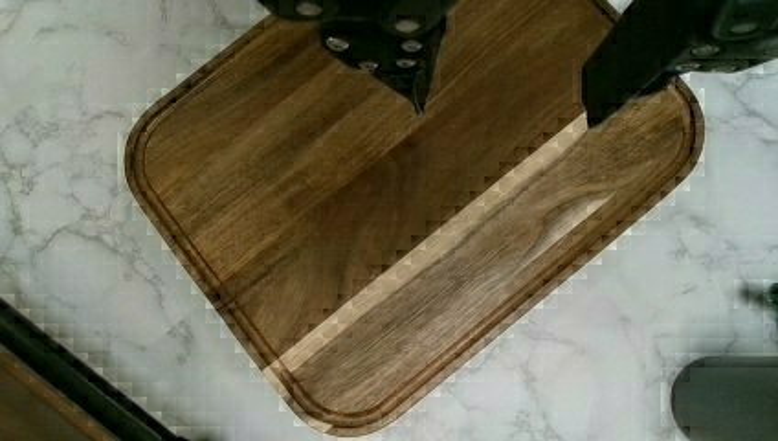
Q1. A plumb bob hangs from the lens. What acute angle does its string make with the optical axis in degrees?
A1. 10

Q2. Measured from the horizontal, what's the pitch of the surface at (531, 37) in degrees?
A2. 1

